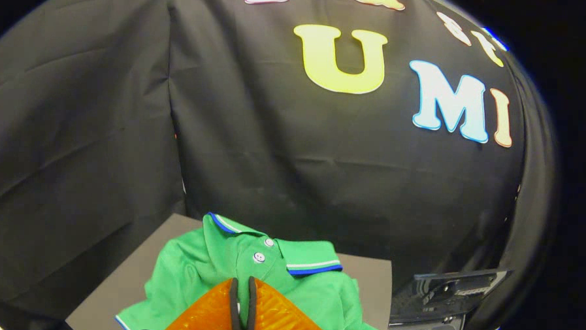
Comparing how far the spot at pixel (319, 189) and the desk at (113, 296) are from the camera, the nearer is the desk at (113, 296).
The spot at pixel (340, 136) lies at roughly 74 centimetres from the camera.
Of the spot at pixel (398, 198) and the spot at pixel (71, 229), the one sitting further away is the spot at pixel (398, 198).
distance from the desk at (113, 296) to the spot at pixel (337, 158) is roughly 76 centimetres
